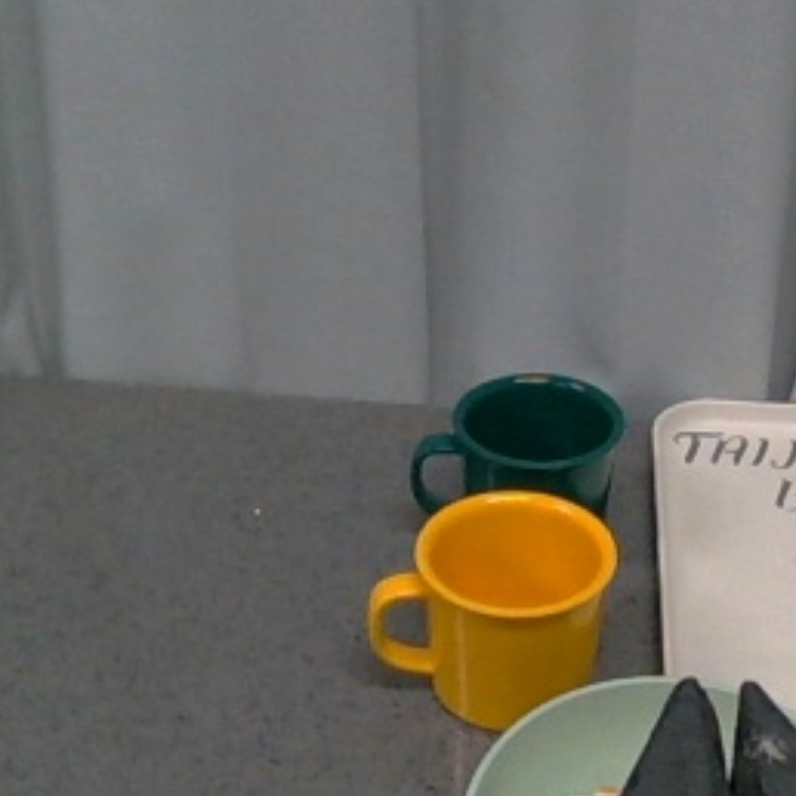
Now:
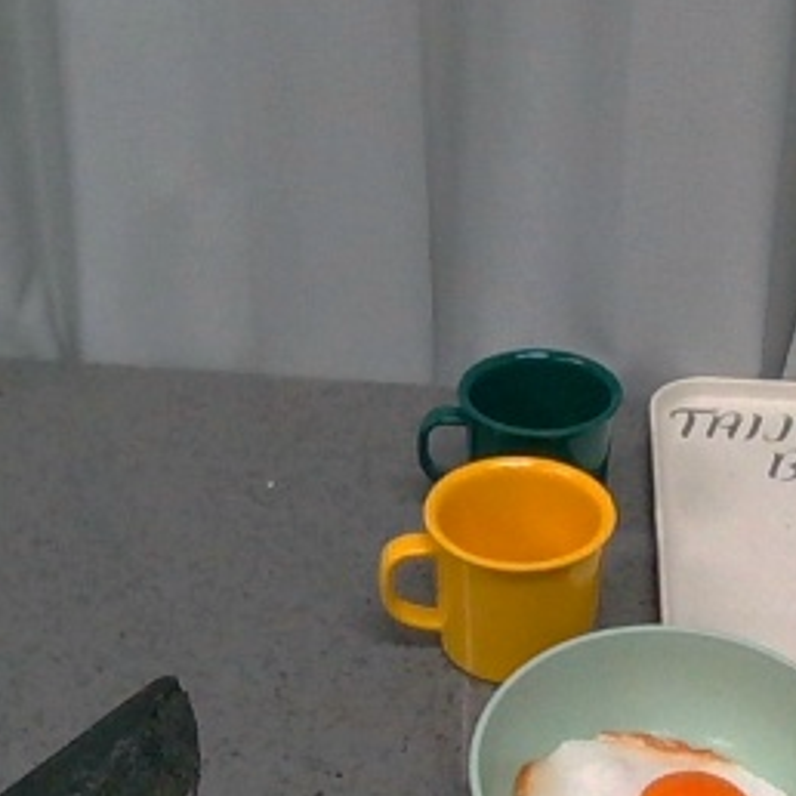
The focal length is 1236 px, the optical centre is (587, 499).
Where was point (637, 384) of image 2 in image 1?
[639, 406]
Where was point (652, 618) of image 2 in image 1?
[653, 661]
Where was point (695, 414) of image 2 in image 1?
[700, 438]
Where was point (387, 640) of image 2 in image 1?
[376, 682]
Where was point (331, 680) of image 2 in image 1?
[317, 725]
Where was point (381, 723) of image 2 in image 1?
[368, 773]
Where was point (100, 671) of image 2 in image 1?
[74, 714]
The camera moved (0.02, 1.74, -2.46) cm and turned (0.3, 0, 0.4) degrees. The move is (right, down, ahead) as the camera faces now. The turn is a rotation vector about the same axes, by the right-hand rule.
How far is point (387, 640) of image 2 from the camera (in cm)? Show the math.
In image 1: (376, 682)
Lens distortion: small
Corrected for the turn = (376, 682) rotated by (-0.3, 0, -0.4) degrees = (377, 690)
Parallax in y = 690 - 640 = 50 px
Pixels from centre = 690 - 499 = 191 px
Depth = (focal length * move down - pixels from centre * move ahead) / parallax = (1236 * 1.74 - 191 * (-2.46)) / 50 = (2150.64 - (-469.86)) / 50 = 2620.5 / 50 = 52.4 cm
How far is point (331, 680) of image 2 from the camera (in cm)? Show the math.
In image 1: (317, 725)
Lens distortion: small
Corrected for the turn = (317, 725) rotated by (-0.3, 0, -0.4) degrees = (318, 734)
Parallax in y = 734 - 680 = 54 px
Pixels from centre = 734 - 499 = 235 px
Depth = (focal length * move down - pixels from centre * move ahead) / parallax = (1236 * 1.74 - 235 * (-2.46)) / 54 = (2150.64 - (-578.1)) / 54 = 2728.74 / 54 = 50.5 cm
